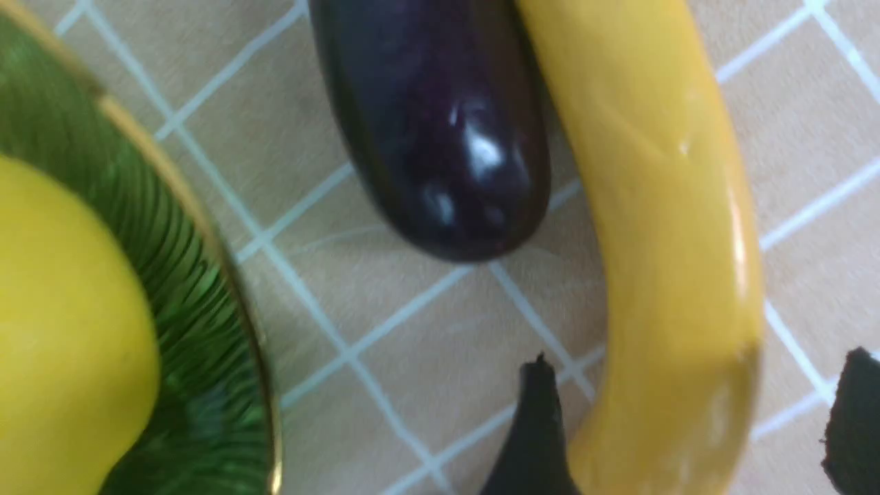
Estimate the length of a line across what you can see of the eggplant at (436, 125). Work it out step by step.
Physical span ~ 4.5 cm
Edges: (343, 138), (541, 111)
Apparent span = sqrt((541 - 343)**2 + (138 - 111)**2) = 200 px
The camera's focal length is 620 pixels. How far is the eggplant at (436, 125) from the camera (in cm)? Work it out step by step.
Depth = focal length * physical span / apparent span = 620 * 4.5 / 200 = 13.9 cm
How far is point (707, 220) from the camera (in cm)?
13.1
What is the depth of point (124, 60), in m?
0.180
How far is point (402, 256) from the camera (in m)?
0.177
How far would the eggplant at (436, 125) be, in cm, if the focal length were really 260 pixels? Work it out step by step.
Depth = focal length * physical span / apparent span = 260 * 4.5 / 200 = 5.8 cm
